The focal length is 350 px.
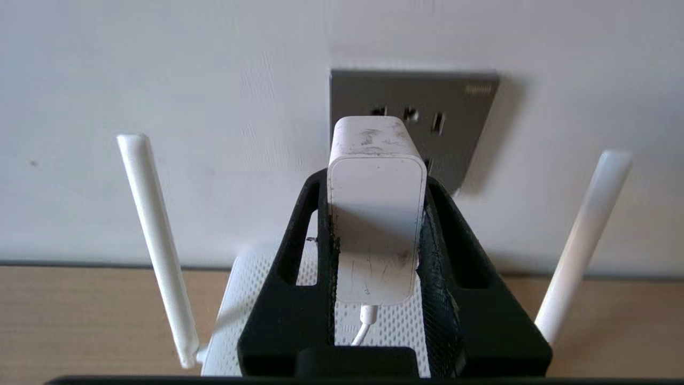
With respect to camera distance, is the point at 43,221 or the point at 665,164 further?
the point at 43,221

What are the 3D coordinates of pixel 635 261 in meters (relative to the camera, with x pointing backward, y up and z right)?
(-0.310, -0.058, 0.266)

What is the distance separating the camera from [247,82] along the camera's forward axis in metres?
0.199

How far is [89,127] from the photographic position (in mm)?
225

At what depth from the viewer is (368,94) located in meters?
0.192

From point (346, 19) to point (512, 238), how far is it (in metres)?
0.224

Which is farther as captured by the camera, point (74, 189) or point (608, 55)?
point (74, 189)

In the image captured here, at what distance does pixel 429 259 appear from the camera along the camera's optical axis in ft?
0.327

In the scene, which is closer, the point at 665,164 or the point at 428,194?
the point at 428,194

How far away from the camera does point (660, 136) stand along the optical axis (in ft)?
0.729

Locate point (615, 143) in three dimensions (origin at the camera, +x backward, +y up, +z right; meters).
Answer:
(-0.227, 0.035, 0.181)

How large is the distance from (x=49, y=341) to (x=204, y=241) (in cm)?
14.1

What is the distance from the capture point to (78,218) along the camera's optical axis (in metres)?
0.289

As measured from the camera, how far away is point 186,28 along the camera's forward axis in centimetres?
17.9

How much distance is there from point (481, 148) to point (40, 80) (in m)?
0.270

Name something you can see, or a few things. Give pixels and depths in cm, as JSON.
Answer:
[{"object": "adapter", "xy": [374, 214], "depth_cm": 11.2}]

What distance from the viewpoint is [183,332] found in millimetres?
232

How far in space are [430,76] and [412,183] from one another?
9.9 centimetres
